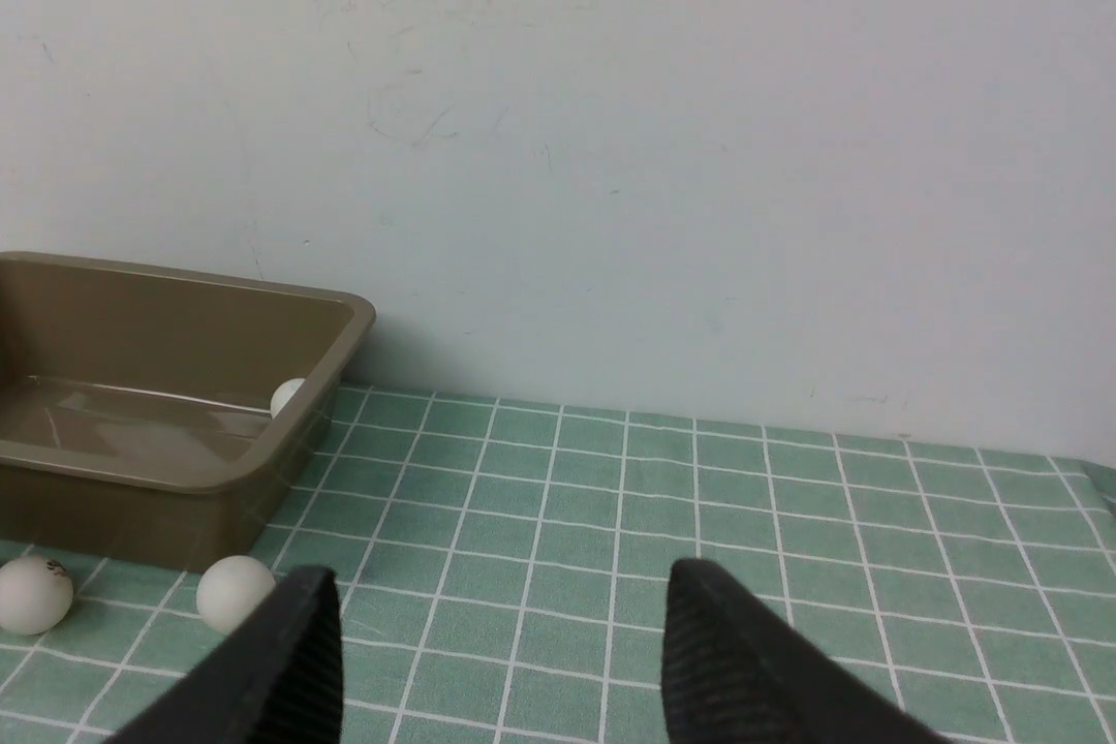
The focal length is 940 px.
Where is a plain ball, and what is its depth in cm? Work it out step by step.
Pixel: (236, 585)
Endpoints: (202, 618), (259, 562)
Span in the image = sqrt((259 - 202)**2 + (618 - 562)**2) = 80 px
Actual span ~ 3.9 cm
Distance = focal length * actual span / span in the image = 940 * 3.9 / 80 = 45.8 cm
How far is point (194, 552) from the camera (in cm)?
51.6
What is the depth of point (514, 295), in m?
0.658
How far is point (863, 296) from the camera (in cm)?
61.5
